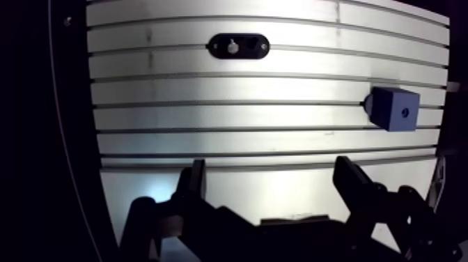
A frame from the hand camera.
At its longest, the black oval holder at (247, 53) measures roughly 11.0 centimeters.
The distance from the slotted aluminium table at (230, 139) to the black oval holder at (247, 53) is 16.1 centimeters.
